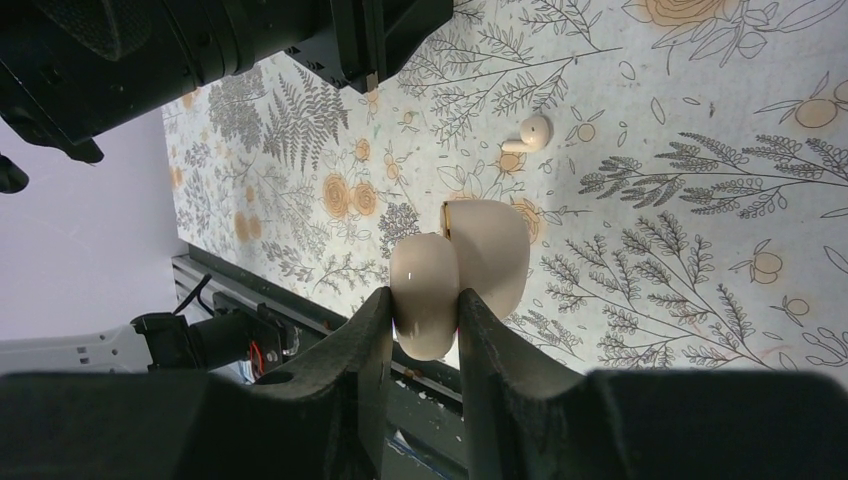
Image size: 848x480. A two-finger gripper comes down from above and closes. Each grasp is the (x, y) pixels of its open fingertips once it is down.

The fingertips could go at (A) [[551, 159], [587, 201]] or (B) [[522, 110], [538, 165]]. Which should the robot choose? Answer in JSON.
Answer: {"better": "B", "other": "misses"}

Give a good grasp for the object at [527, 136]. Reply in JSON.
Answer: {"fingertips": [[497, 106], [569, 172]]}

